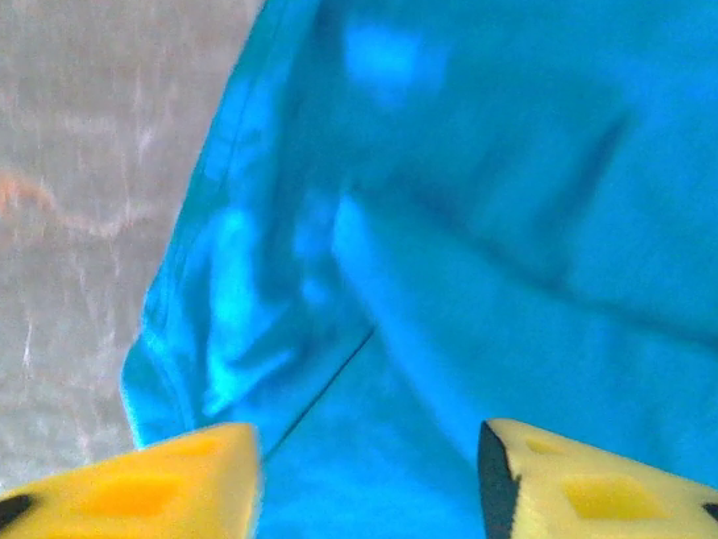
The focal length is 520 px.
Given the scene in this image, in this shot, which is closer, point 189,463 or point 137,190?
point 189,463

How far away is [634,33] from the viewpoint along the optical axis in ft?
0.454

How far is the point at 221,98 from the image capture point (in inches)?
5.56

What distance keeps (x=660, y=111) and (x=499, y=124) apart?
45 millimetres

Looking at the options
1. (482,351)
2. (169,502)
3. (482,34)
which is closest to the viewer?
(169,502)

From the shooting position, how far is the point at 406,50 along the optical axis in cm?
13.9

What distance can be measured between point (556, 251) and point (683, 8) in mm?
73

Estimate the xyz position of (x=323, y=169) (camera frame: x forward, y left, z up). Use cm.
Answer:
(14.8, 1.0, 2.9)

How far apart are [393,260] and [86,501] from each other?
0.336ft

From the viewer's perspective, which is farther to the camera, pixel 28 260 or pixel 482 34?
pixel 28 260

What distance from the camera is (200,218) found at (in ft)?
0.469

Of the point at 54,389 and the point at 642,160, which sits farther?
the point at 54,389

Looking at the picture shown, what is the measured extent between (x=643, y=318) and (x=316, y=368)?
103mm

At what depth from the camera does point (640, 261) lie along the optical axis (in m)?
0.155

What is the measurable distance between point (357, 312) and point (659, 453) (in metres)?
0.108

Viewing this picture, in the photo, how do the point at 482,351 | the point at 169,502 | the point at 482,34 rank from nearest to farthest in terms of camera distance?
the point at 169,502
the point at 482,34
the point at 482,351

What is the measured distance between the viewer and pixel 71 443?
18.4 cm

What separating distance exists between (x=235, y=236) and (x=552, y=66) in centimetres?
9.9

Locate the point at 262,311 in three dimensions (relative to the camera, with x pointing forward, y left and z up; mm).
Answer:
(155, 29, -13)

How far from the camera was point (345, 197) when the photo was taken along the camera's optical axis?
0.151 m

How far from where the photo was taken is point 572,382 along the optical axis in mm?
163

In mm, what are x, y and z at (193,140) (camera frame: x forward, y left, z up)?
(153, 49, 38)

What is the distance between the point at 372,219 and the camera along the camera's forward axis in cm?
15.1
